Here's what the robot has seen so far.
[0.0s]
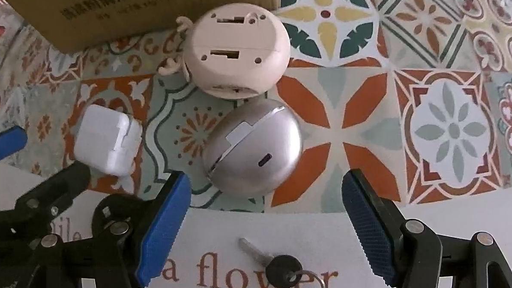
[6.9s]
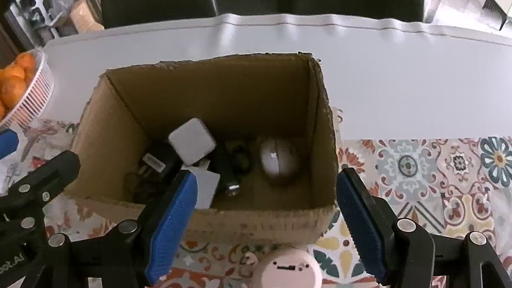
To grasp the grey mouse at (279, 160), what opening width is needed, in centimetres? 4.8
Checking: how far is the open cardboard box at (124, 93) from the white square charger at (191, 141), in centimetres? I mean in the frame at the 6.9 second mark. 10.1
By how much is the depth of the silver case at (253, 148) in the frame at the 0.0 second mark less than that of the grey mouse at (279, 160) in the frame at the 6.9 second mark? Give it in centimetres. 16.3
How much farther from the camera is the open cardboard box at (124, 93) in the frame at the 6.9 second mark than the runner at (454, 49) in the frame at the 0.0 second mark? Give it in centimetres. 10.5
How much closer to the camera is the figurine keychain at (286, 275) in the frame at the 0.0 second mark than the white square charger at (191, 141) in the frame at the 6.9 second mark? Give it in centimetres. 16.0
